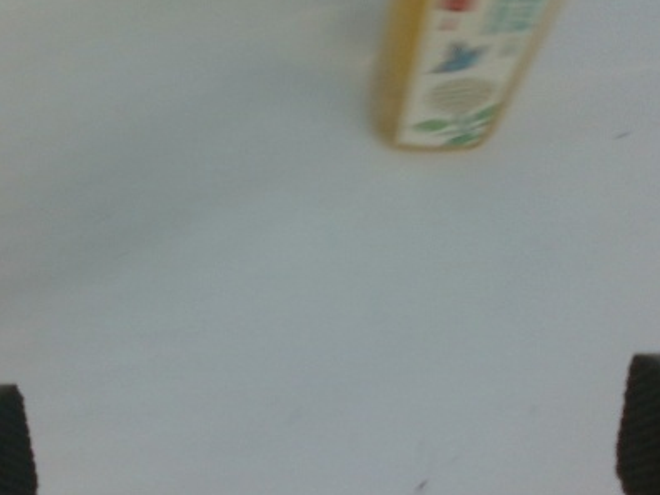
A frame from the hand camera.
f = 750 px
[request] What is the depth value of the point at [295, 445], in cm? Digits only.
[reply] 31.9
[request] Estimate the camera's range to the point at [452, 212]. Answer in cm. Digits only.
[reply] 36.5
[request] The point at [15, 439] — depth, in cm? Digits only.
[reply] 11.3
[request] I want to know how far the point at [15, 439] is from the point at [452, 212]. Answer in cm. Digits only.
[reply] 27.7
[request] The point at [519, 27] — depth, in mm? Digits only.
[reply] 284
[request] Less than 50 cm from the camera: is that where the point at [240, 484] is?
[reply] yes
